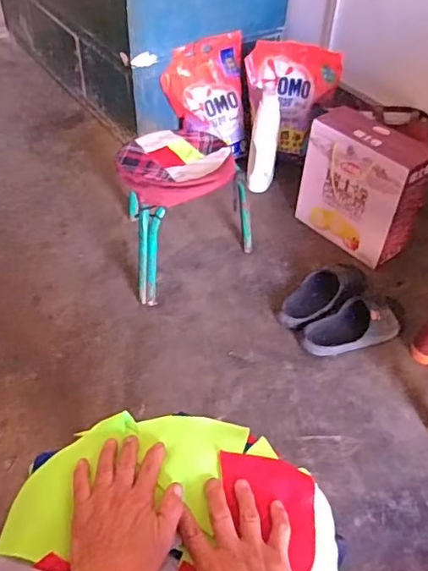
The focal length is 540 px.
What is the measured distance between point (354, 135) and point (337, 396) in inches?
24.00

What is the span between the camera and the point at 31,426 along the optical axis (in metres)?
1.070

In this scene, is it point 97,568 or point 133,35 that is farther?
point 133,35

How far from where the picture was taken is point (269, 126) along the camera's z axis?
1546mm

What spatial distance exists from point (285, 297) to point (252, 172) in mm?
443

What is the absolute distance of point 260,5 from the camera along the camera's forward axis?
5.358 ft

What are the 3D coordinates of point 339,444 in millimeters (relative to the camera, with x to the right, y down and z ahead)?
(247, 314, 1066)

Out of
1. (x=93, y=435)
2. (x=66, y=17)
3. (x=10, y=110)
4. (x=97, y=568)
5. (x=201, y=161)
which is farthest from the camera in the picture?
(x=10, y=110)

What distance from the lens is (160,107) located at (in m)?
1.607

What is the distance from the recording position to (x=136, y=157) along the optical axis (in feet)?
4.042

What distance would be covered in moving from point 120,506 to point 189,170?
2.753ft

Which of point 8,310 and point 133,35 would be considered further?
point 133,35

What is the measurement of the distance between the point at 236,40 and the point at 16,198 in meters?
0.808

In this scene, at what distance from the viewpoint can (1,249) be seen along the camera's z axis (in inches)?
55.01

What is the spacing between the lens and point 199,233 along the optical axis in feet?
4.950

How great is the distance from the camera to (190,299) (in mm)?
1350

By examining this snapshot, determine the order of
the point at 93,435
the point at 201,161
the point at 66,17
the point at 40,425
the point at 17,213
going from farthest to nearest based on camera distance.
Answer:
the point at 66,17, the point at 17,213, the point at 201,161, the point at 40,425, the point at 93,435

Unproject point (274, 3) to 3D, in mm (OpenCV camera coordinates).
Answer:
(183, -854, 1645)

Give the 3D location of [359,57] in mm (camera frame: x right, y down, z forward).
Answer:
(419, -657, 1564)

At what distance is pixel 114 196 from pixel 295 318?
682 millimetres

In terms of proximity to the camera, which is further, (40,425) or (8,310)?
(8,310)

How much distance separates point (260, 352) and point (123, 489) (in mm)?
733

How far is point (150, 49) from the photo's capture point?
1.522m
